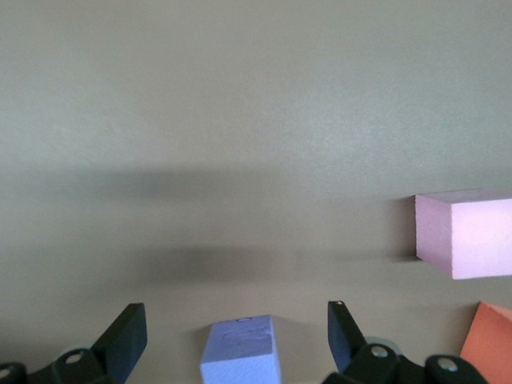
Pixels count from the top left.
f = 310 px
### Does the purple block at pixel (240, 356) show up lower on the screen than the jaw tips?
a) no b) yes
b) yes

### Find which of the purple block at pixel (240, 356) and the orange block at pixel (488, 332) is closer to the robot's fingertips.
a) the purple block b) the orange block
a) the purple block

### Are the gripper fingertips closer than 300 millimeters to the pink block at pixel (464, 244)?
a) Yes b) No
a) Yes

